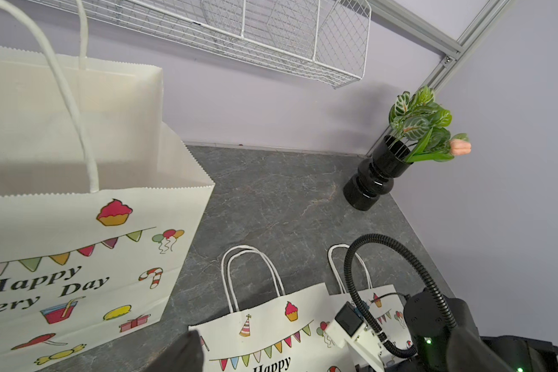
### If someone looks at this photo as it is, which side, left or right, should they search for the potted plant?
Right

### If this image were split down the middle into two tiles, which tile would lack the potted plant, left or right?
Left

### Does the black vase come after or before the image centre in a right-to-left scan?
Before

### Which way should the black vase slide to get closer to the centre of the photo, right or left?
Left

